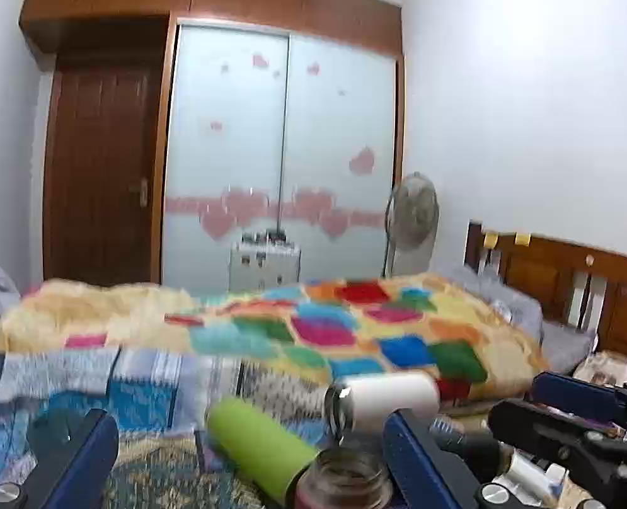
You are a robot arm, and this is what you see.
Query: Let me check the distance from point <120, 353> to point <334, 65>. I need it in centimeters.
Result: 226.5 cm
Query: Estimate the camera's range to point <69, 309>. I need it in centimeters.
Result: 76.4 cm
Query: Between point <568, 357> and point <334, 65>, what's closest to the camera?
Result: Point <568, 357>
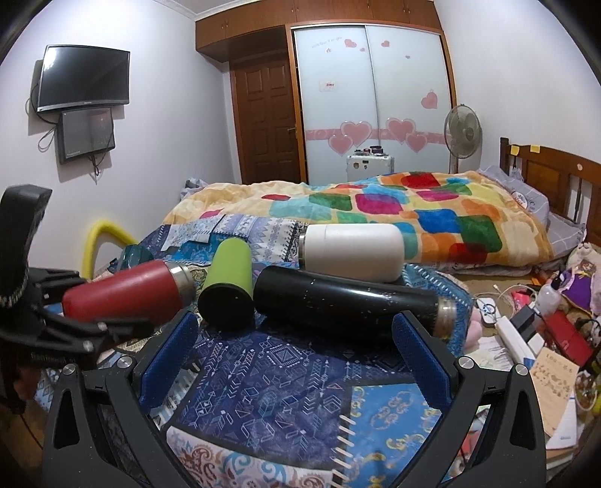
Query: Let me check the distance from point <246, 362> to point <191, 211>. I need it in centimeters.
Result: 72.8 cm
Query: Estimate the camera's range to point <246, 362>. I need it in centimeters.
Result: 20.9 cm
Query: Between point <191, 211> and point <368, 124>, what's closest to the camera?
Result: Point <191, 211>
